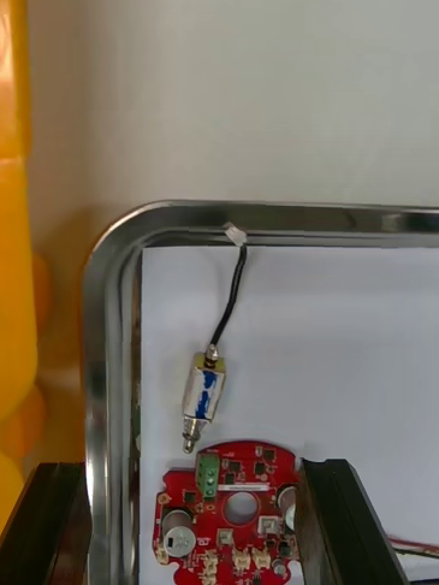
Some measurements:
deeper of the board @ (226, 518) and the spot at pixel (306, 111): board @ (226, 518)
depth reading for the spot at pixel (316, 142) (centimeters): 21.7
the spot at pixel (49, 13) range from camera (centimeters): 18.1
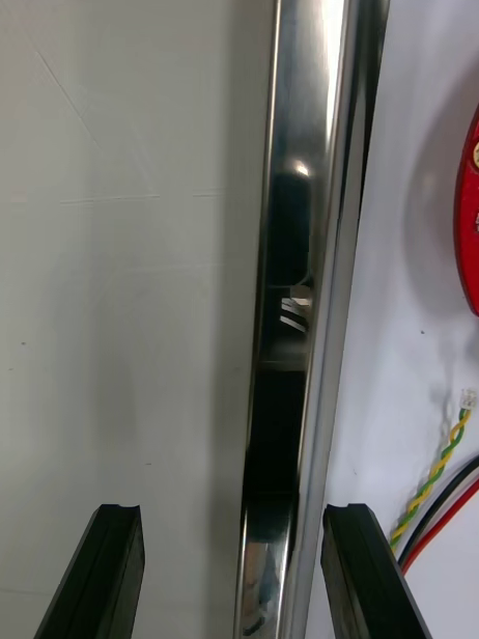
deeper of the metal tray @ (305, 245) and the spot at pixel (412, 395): spot at pixel (412, 395)
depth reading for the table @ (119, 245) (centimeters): 10.2
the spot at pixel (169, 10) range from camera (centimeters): 8.7
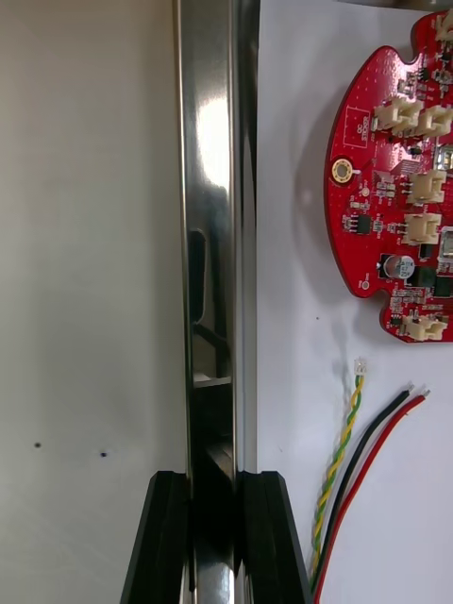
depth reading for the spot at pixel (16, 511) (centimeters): 12.3
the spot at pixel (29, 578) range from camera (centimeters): 12.8
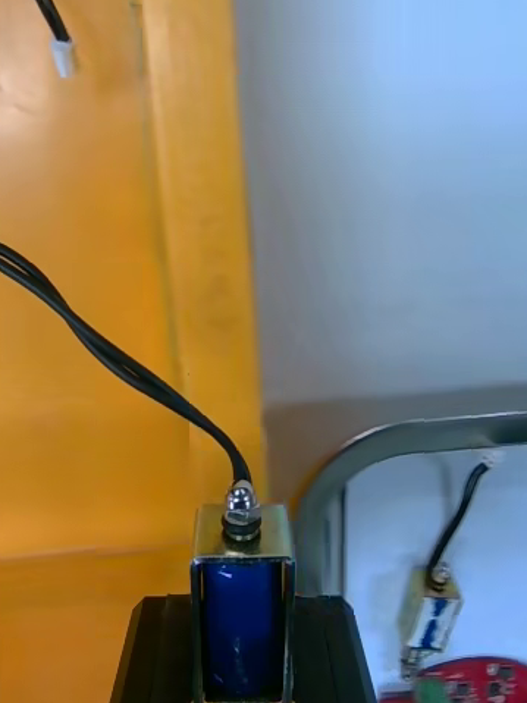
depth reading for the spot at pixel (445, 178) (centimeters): 17.9
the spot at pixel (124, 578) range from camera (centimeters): 19.7
